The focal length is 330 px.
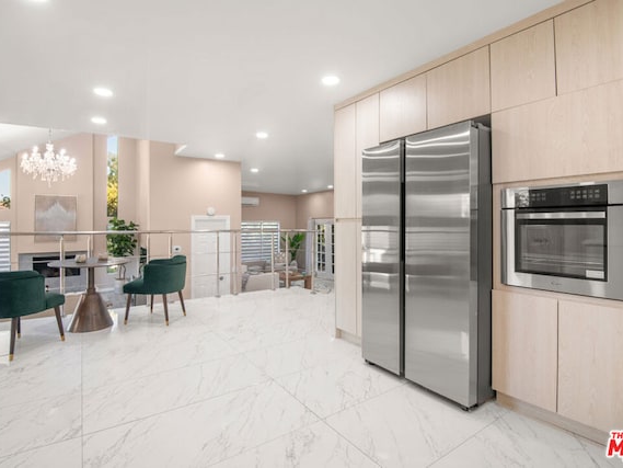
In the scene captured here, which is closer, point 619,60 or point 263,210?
point 619,60

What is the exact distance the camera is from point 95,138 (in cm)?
861

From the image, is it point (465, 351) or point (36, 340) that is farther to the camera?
point (36, 340)

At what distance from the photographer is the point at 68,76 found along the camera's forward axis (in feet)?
9.16

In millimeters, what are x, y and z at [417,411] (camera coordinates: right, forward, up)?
(661, 2092, -1106)

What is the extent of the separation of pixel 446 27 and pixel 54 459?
3244 mm

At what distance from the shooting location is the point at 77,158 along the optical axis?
833 cm

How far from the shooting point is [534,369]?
1.96m

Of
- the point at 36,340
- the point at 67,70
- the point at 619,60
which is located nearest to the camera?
the point at 619,60

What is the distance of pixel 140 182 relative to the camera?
7618 millimetres

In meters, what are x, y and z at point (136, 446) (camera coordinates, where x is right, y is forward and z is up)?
(-0.91, 1.73, -1.10)

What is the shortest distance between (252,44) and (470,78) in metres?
1.52

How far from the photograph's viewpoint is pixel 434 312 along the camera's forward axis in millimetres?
2230

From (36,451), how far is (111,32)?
2.47 meters

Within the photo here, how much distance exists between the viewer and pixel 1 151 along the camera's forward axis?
23.3ft

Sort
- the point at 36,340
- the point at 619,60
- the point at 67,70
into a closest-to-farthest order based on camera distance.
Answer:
the point at 619,60
the point at 67,70
the point at 36,340

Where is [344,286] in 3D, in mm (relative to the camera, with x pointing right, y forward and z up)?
(320, 3284, -516)

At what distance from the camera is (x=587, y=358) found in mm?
1769

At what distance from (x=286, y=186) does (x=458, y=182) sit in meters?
8.53

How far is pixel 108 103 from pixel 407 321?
11.7 feet

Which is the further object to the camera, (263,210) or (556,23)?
(263,210)

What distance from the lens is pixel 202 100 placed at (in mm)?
3362

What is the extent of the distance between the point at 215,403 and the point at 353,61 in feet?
8.60
